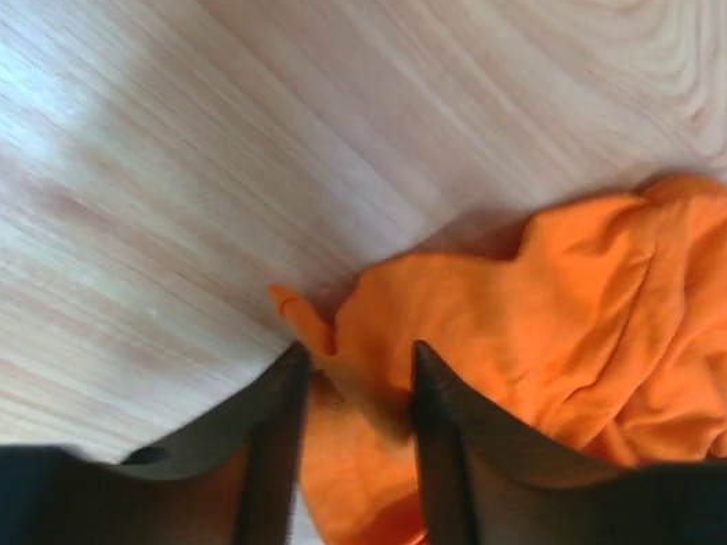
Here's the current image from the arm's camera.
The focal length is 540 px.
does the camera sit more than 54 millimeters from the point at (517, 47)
Yes.

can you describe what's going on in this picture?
a bright orange cloth lies crumpled on a light wood-grain surface, filling much of the lower right. two dark gripper fingers come in from the bottom edge, with a fold of the cloth sticking up between them. the rest of the surface looks bare.

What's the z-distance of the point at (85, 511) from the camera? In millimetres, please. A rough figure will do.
38 millimeters.

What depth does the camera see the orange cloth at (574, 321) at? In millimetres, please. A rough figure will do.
The camera is 170 millimeters from the orange cloth at (574, 321).

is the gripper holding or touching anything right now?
yes, it has a pinched-up fold of orange fabric between its two fingers.

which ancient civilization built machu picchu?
the inca built machu picchu in the 15th century.

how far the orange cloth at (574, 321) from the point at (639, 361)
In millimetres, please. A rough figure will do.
Straight line: 29 millimeters.

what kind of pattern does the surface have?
it has a pale wood grain with curved, streaky lines.

